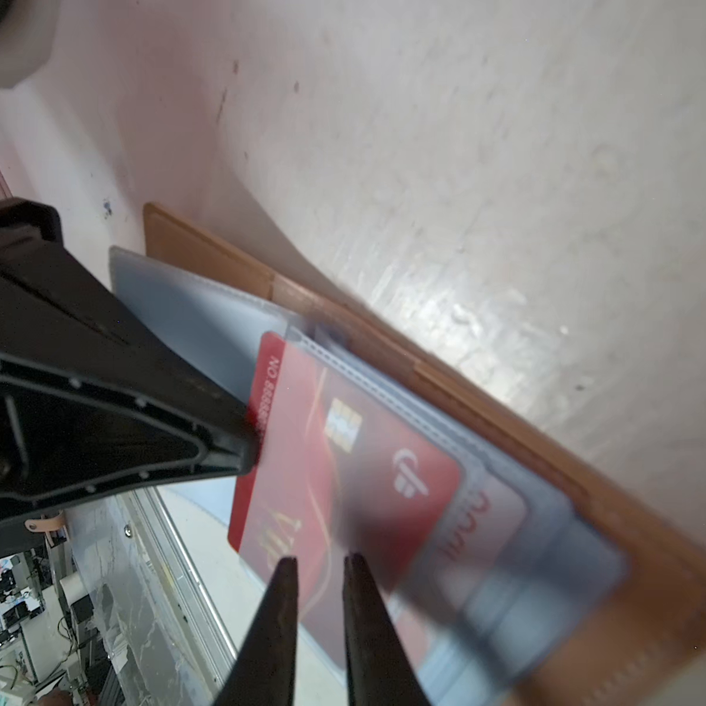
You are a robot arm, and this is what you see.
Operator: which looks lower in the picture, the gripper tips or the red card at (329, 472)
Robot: The gripper tips.
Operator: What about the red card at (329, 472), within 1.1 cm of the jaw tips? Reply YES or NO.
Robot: NO.
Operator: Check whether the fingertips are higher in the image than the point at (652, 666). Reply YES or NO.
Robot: YES.
